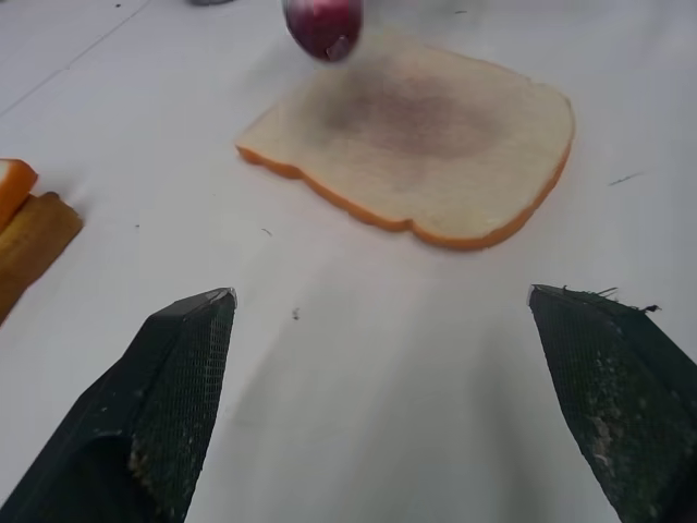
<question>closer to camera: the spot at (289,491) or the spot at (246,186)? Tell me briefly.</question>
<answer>The spot at (289,491) is nearer the lens.</answer>
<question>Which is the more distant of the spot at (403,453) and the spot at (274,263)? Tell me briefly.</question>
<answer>I think the spot at (274,263).</answer>
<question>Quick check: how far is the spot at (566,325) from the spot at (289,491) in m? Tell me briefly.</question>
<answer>About 0.092 m apart.</answer>
